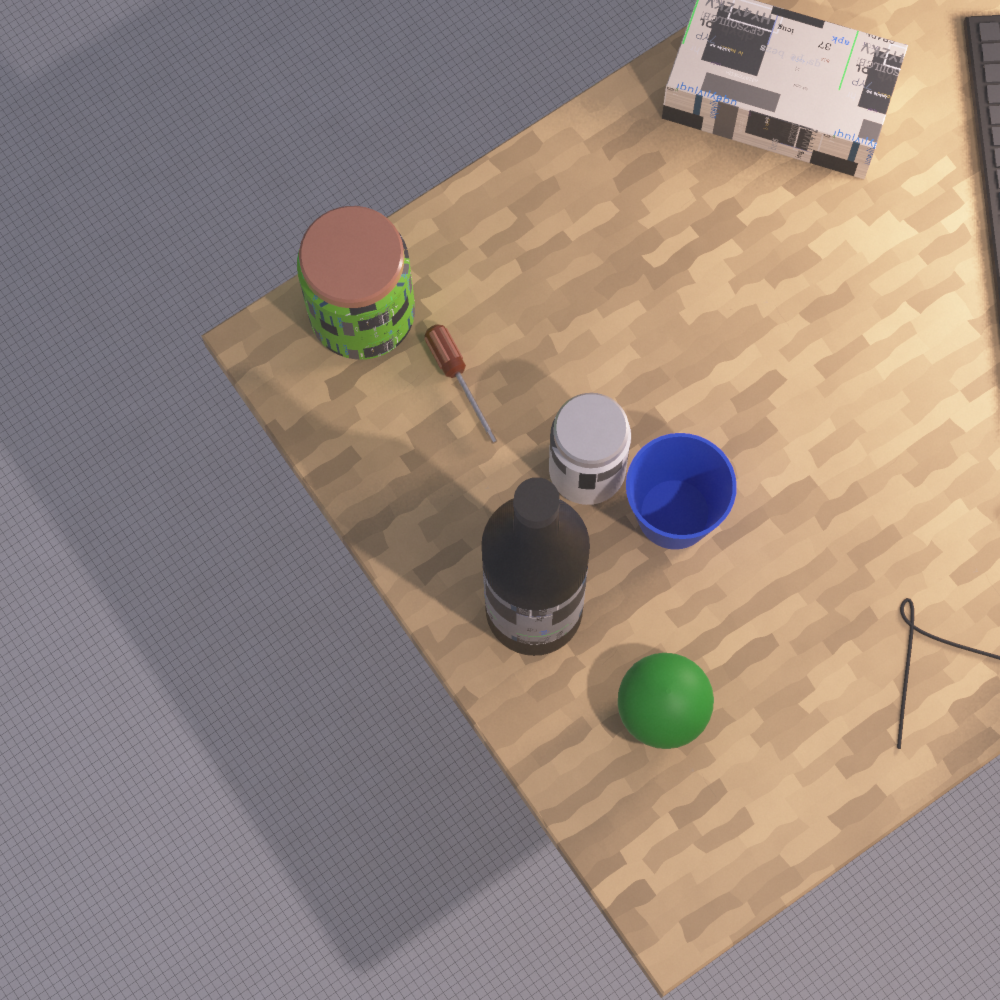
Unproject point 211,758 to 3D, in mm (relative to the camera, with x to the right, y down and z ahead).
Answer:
(-305, 274, 2367)

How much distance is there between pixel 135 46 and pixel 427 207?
89.5 centimetres

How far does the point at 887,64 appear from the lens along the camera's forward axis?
71.02 inches

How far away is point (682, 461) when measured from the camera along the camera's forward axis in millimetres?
1736

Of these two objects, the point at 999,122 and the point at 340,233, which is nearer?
the point at 340,233

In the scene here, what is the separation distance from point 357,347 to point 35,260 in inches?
34.59

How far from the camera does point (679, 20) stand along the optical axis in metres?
2.606

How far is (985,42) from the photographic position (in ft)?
6.102

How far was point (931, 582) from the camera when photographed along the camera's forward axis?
5.724ft

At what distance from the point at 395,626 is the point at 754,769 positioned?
2.520 ft

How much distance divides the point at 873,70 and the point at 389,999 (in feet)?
3.522

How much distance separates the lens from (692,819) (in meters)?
1.694

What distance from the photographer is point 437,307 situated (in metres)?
1.813

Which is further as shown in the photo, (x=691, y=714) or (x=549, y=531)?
(x=691, y=714)

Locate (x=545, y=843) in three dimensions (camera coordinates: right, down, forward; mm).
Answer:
(48, 359, 2338)

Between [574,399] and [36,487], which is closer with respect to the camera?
[574,399]

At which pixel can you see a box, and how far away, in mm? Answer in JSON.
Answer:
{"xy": [784, 82], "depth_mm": 1800}

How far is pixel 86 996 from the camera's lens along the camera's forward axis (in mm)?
2299

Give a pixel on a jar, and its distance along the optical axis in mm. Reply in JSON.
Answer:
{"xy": [589, 448], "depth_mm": 1665}
